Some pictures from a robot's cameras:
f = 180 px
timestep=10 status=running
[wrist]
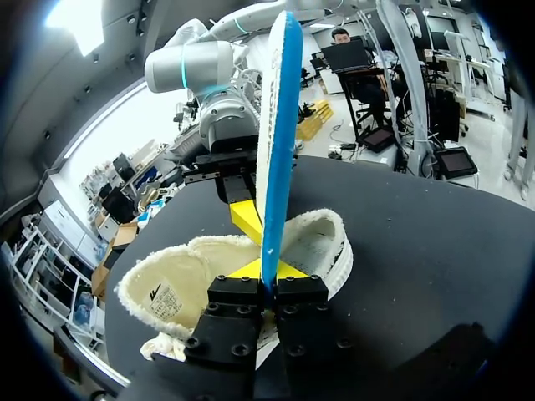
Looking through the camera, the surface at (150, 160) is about 3446 millimeters away.
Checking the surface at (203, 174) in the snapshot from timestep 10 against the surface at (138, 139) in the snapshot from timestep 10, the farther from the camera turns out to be the surface at (138, 139) in the snapshot from timestep 10.
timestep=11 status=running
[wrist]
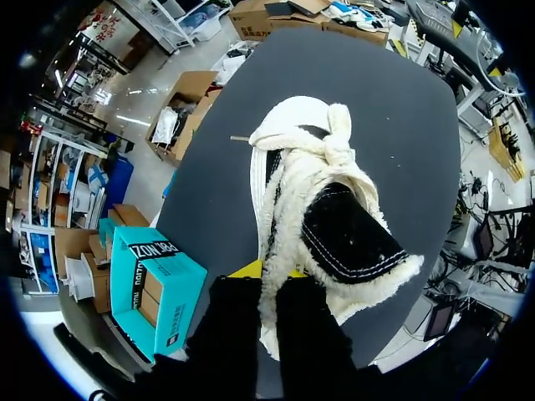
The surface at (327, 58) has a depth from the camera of 373 millimeters.
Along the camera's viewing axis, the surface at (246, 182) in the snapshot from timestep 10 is 188 millimeters out.
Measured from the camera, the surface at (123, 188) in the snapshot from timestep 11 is 1603 millimeters away.
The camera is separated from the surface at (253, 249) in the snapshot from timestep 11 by 353 millimeters.
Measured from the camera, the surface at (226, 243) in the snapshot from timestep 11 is 370 millimeters away.
